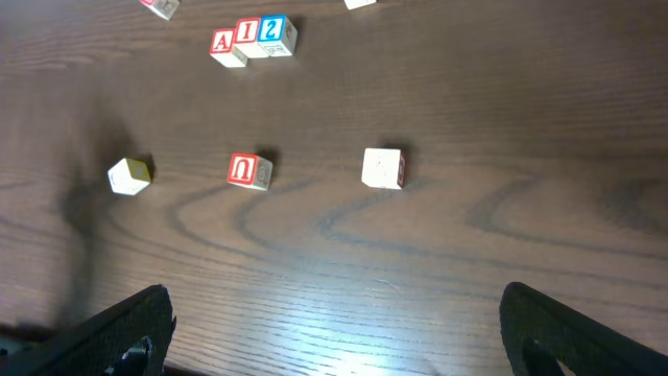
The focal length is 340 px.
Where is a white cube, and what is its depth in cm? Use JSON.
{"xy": [383, 167], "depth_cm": 28.1}
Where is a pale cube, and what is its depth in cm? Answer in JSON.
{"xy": [277, 40], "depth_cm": 34.3}
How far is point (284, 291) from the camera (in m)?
0.325
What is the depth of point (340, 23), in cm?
35.6
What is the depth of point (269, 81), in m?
0.375
